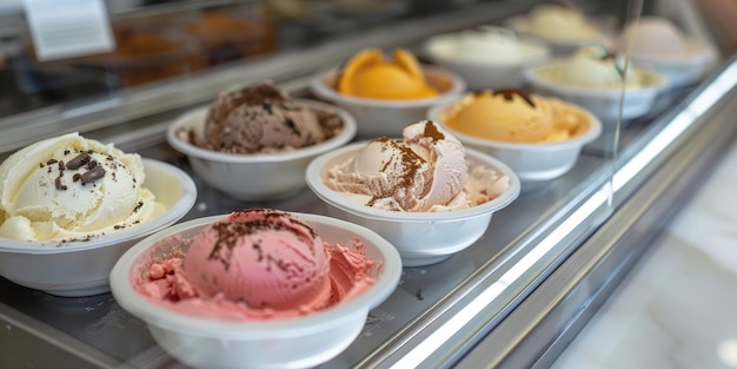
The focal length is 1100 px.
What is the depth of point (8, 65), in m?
0.838
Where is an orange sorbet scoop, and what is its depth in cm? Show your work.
Location: (384, 77)
Edges: (343, 73), (437, 91)
Size in pixels = sqrt((437 - 343)^2 + (91 - 73)^2) = 96 px
Actual size ≈ 6.7 cm
Distance = focal length * actual size / size in pixels = 1100 * 6.7 / 96 = 76.8 cm
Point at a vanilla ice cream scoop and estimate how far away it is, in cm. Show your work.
Location: (406, 170)
Edges: (327, 183), (465, 162)
Size in pixels = sqrt((465 - 327)^2 + (183 - 162)^2) = 140 px
Actual size ≈ 7.3 cm
Distance = focal length * actual size / size in pixels = 1100 * 7.3 / 140 = 57.4 cm
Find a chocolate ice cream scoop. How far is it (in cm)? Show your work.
Location: (264, 122)
Edges: (206, 120), (340, 123)
Size in pixels = sqrt((340 - 206)^2 + (123 - 120)^2) = 134 px
Actual size ≈ 8.0 cm
Distance = focal length * actual size / size in pixels = 1100 * 8.0 / 134 = 65.7 cm
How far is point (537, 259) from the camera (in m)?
0.566
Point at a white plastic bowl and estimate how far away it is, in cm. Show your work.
Location: (413, 225)
Edges: (310, 188), (486, 223)
Size in pixels = sqrt((486 - 310)^2 + (223 - 188)^2) = 179 px
Actual size ≈ 9.2 cm
Distance = focal length * actual size / size in pixels = 1100 * 9.2 / 179 = 56.5 cm
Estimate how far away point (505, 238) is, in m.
0.584
